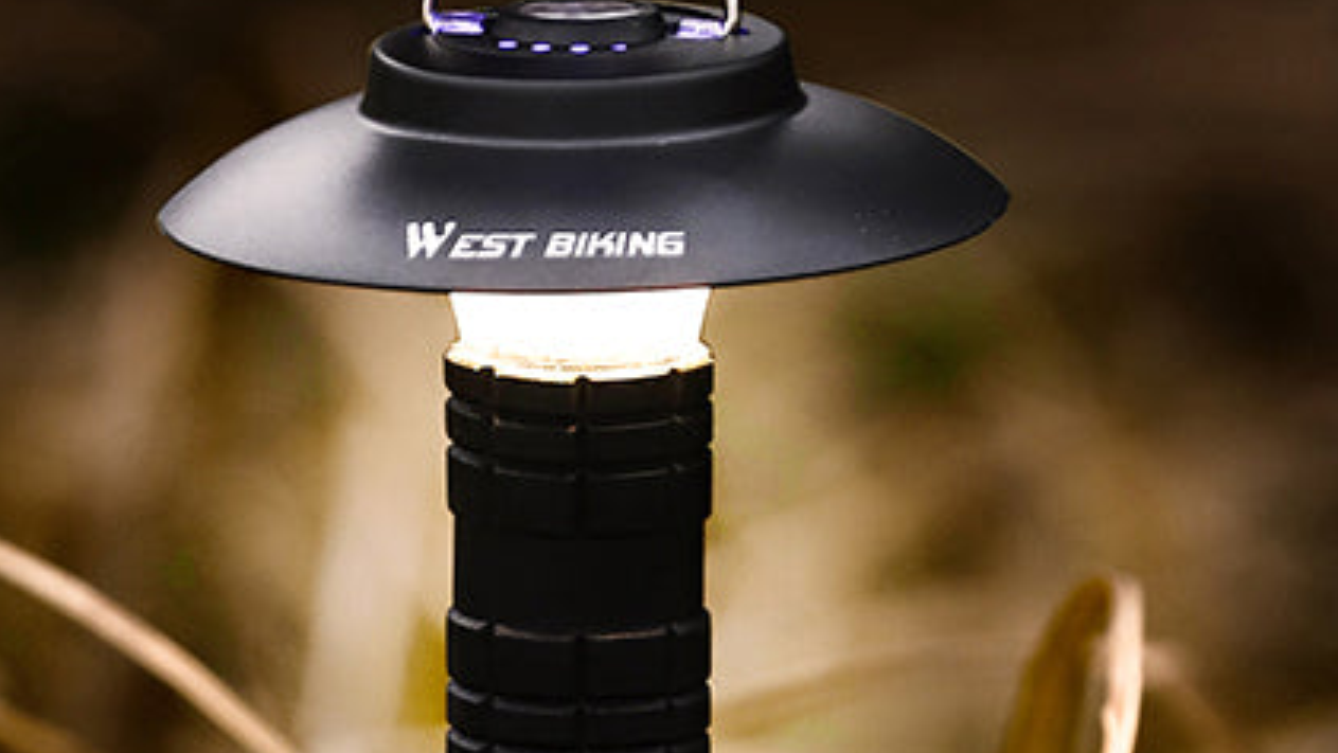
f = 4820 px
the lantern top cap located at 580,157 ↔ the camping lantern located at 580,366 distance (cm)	4.3
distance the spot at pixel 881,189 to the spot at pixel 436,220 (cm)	5.4
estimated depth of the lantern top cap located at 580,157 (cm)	56.7
